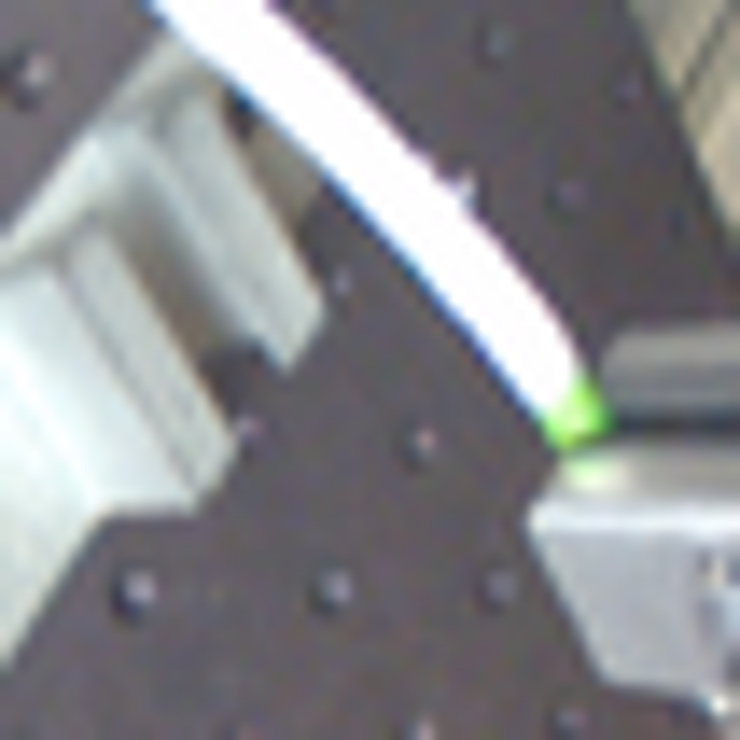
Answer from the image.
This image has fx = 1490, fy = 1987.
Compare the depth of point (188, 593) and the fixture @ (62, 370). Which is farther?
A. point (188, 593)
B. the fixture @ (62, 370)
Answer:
A.
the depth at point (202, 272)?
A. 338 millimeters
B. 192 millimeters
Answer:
B.
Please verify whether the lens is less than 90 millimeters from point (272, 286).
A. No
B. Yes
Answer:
A.
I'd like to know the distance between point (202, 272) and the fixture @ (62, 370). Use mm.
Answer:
23 millimeters
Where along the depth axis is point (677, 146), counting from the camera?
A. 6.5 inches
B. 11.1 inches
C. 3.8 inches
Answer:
B.
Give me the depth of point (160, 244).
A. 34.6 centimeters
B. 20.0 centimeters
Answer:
B.
